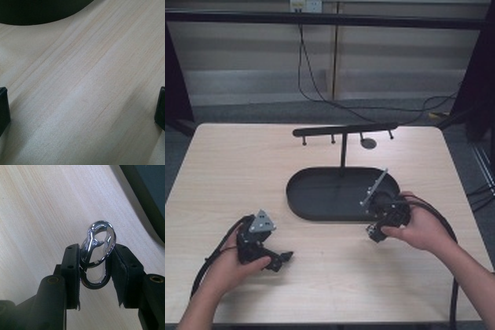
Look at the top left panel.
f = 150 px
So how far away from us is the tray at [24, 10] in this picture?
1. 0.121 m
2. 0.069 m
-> 1. 0.121 m
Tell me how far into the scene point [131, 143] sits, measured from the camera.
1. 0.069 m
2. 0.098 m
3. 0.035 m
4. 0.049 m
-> 2. 0.098 m
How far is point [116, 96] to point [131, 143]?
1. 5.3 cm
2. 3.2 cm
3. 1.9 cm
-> 2. 3.2 cm
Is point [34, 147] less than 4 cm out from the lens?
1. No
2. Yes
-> 1. No
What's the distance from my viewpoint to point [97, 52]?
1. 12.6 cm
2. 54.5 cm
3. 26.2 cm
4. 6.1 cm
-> 1. 12.6 cm
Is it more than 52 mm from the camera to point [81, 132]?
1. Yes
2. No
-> 1. Yes
